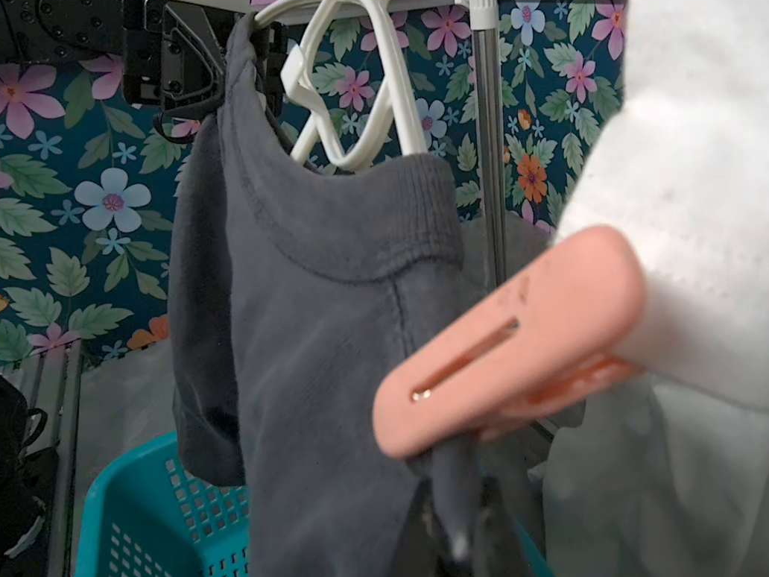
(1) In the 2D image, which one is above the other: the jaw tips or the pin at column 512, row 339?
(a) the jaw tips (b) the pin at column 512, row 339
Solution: (b) the pin at column 512, row 339
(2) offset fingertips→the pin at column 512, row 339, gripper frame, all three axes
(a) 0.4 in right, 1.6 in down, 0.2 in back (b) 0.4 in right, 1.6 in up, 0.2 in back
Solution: (b) 0.4 in right, 1.6 in up, 0.2 in back
